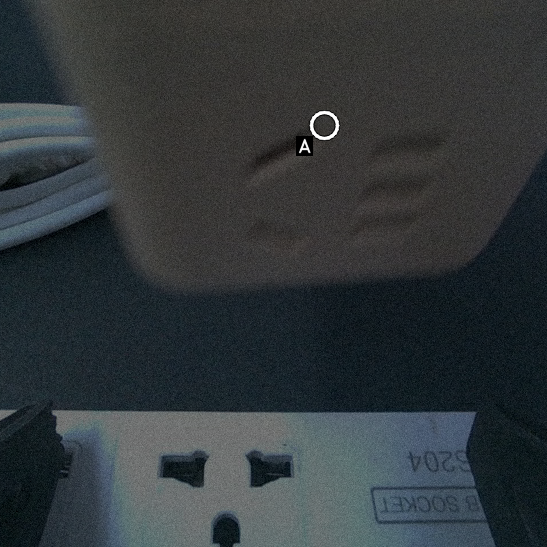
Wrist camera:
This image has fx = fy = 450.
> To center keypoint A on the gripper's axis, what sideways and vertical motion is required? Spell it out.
Right by zero centimetres, up by seven centimetres.
